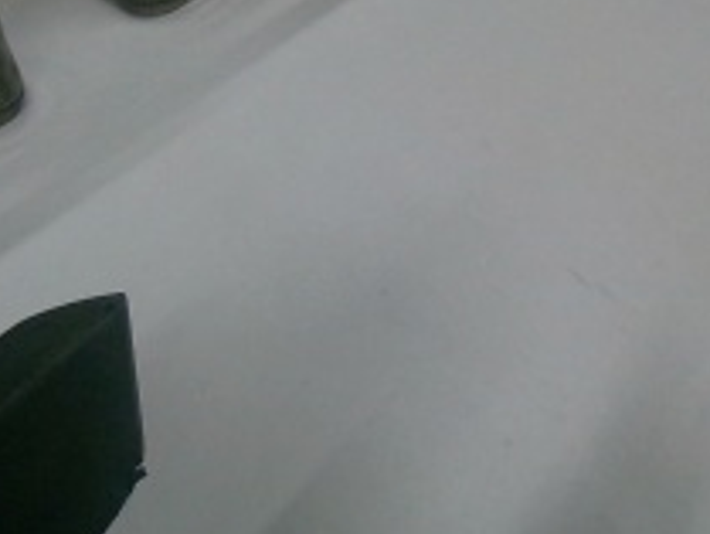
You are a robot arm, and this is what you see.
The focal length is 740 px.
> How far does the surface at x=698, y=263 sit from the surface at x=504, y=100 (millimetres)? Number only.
65
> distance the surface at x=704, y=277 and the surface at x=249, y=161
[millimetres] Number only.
107
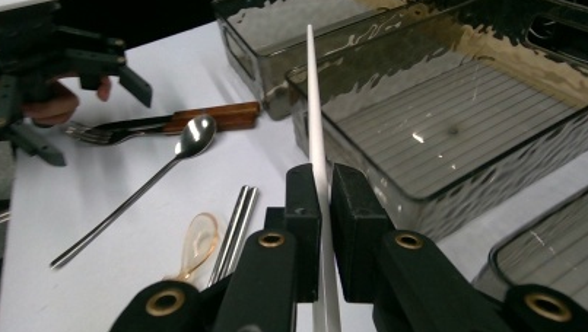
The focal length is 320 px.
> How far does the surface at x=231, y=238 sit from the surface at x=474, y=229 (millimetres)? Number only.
179
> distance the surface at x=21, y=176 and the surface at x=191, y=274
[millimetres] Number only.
239
